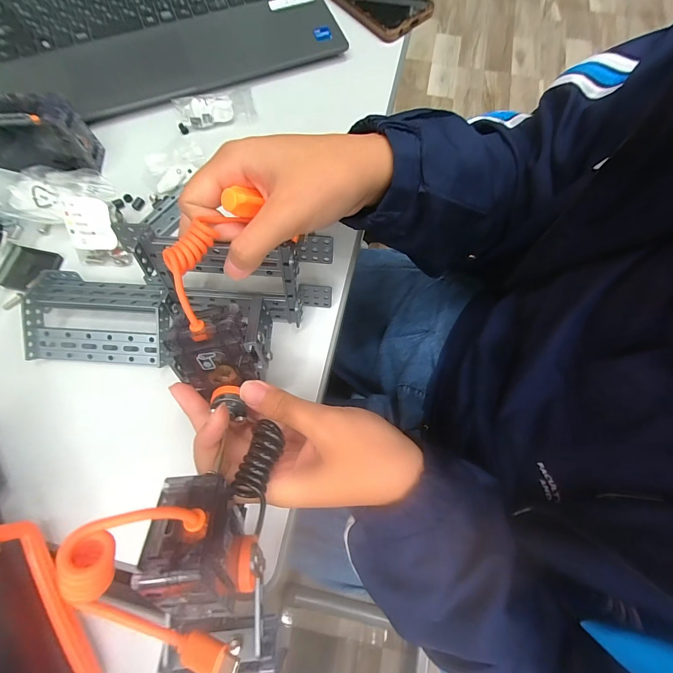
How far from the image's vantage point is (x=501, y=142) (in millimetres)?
274

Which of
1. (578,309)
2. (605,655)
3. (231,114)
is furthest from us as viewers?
(231,114)

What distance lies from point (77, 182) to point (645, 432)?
45.3cm

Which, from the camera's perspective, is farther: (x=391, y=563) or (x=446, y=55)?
(x=446, y=55)

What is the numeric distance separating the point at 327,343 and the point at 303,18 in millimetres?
387

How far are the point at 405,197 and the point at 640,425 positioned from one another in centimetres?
18.2

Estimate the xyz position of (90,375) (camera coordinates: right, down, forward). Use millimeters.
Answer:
(-191, 31, 258)

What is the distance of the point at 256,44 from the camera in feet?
1.25

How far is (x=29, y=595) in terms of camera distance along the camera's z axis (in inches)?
7.47

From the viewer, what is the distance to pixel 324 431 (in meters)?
0.19

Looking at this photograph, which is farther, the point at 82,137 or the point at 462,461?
the point at 82,137

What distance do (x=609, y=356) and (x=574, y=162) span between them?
0.475 feet

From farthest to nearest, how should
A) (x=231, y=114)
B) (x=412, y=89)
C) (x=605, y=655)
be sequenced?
(x=412, y=89), (x=231, y=114), (x=605, y=655)

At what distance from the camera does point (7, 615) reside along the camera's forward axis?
0.583ft

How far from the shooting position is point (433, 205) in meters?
0.23

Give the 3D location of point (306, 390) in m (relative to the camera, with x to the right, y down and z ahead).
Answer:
(-0.023, 0.041, 0.253)

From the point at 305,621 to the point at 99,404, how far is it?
0.74 m

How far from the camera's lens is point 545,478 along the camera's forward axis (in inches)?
8.42

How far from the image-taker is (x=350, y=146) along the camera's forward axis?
0.630 ft

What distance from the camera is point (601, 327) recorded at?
8.17 inches

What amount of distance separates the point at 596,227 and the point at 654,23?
1946 mm

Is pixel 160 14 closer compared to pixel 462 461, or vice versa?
pixel 462 461

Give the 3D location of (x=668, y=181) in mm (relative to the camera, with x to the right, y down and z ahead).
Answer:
(175, -82, 175)
